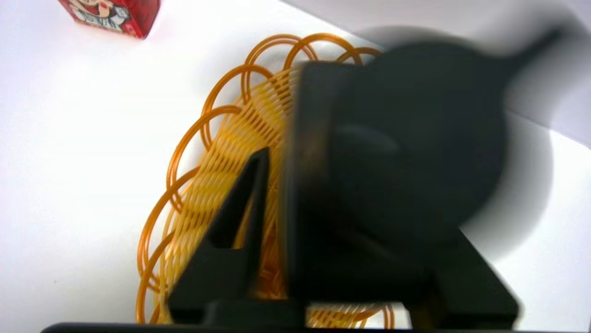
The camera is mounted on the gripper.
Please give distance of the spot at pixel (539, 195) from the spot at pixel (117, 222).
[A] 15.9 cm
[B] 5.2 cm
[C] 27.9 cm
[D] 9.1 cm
C
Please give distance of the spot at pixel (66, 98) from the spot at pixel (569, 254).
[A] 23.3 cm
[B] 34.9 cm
B
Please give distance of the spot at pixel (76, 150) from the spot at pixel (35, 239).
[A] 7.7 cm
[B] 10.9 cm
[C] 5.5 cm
C
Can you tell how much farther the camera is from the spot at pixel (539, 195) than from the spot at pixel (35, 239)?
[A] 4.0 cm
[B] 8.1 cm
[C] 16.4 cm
A
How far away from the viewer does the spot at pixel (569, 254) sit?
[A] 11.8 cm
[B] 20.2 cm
B
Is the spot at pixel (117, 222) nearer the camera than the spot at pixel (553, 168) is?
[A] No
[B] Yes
B
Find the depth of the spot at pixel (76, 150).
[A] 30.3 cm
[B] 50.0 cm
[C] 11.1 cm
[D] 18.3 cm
D
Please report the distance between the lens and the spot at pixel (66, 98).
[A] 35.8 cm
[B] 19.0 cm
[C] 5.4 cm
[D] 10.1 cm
B
